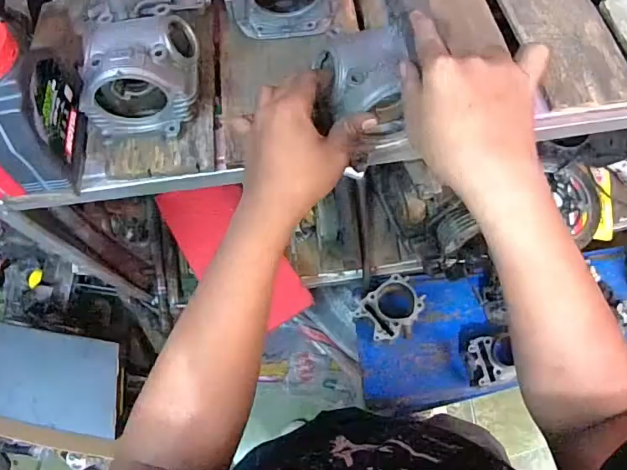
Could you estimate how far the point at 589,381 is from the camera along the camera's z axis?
0.331 metres

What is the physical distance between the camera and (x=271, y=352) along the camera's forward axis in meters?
1.308

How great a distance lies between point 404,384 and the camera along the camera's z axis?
1.029 m

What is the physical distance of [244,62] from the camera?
1.827 feet

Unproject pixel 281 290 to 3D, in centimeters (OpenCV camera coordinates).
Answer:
(-6.2, 10.7, 100.2)

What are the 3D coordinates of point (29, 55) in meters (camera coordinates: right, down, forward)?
(-0.265, -0.156, 0.404)

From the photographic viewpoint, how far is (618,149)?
1042 mm

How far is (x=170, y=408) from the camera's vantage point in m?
0.368

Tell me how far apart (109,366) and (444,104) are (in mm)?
991

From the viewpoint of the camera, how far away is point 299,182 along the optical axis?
15.81 inches

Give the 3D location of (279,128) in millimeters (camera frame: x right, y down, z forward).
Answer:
(-27, -85, 407)

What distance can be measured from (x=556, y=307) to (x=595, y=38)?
0.447 m

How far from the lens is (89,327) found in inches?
57.80

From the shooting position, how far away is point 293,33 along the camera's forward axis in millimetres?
567
